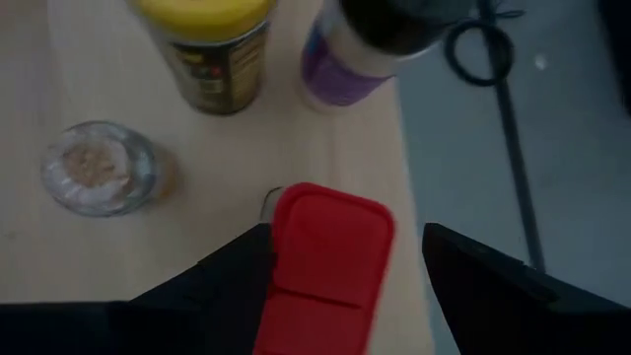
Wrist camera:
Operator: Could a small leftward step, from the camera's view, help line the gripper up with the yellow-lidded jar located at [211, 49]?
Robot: Yes
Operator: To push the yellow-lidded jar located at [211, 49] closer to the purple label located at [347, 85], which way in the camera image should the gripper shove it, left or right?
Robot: Right
